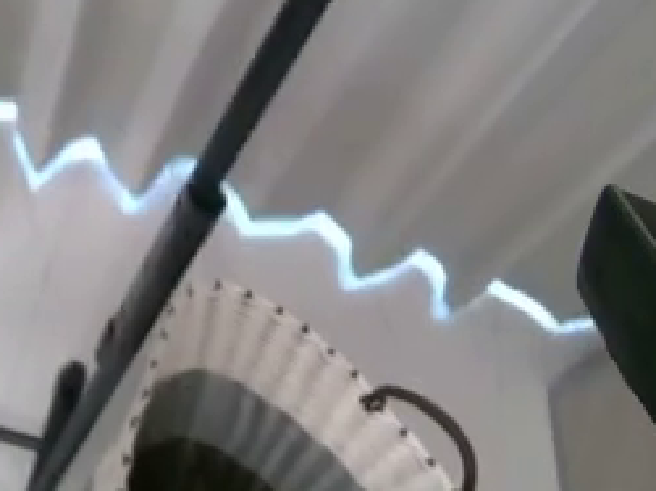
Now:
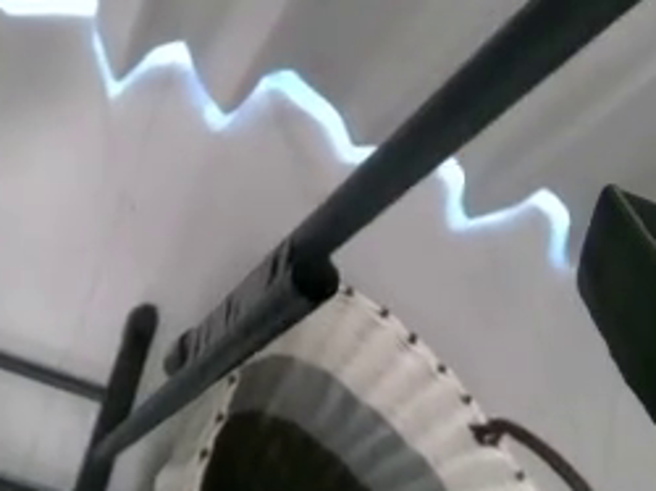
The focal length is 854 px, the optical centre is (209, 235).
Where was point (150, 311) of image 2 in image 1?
[78, 367]
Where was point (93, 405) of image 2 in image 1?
[29, 454]
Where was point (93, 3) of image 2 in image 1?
[13, 109]
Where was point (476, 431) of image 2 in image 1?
[365, 402]
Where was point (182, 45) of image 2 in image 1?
[93, 140]
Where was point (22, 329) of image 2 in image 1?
out of view
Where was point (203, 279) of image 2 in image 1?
hidden
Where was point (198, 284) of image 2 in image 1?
hidden
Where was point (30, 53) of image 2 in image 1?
out of view
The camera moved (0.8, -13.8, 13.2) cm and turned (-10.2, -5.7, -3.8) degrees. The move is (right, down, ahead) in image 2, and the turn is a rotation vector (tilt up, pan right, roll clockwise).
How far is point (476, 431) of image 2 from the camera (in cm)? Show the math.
Same point in image 1: (365, 402)
Lens distortion: small
Corrected for the turn = (365, 402) rotated by (10.2, 5.7, 3.8) degrees = (444, 263)
Disparity in y = 263 - 431 = -168 px
Pixels from centre = 263 - 235 = 28 px
Depth = (focal length * move down - pixels from centre * move ahead) / disparity = (854 * (-13.8) - 28 * 13.2) / (-168) = (-11785.2 - 369.6) / (-168) = -12154.8 / (-168) = 72.3 cm
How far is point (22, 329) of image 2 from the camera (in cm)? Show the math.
Same point in image 1: out of view, so can't triangulate
Estimated depth ~ 109.4 cm
